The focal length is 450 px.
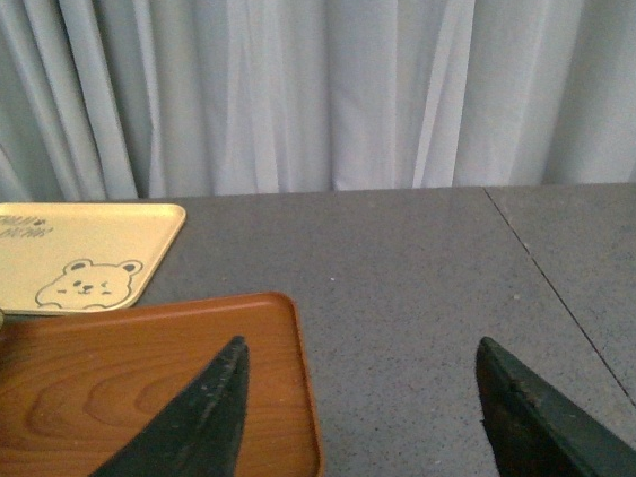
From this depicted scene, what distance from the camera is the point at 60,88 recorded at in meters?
0.595

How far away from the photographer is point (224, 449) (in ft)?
0.270

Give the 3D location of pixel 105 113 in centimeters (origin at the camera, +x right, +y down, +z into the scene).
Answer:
(-29.0, -17.1, 61.8)

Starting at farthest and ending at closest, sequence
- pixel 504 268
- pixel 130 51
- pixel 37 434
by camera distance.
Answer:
pixel 130 51 → pixel 504 268 → pixel 37 434

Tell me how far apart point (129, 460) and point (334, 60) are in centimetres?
59.1

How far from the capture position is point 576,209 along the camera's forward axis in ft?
2.088

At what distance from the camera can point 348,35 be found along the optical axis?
0.560 meters

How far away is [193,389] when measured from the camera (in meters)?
0.079

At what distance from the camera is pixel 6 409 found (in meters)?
0.368

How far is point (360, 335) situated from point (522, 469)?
0.361 m

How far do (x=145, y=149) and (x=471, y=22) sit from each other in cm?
47.7

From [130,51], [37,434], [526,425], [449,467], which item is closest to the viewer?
[526,425]

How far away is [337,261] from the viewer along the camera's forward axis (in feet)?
1.766

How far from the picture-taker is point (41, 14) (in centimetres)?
54.3

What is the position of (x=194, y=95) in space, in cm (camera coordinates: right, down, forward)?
(-17.0, -19.7, 62.6)

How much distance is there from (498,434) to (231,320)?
39.1 cm

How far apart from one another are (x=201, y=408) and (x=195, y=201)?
628 mm

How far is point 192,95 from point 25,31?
0.207 metres

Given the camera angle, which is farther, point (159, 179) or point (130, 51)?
point (159, 179)

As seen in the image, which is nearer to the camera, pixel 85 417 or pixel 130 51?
pixel 85 417

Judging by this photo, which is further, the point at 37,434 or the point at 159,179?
the point at 159,179

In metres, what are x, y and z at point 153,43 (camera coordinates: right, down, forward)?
(-0.208, -0.246, 0.572)

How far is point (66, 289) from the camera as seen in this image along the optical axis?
504 millimetres
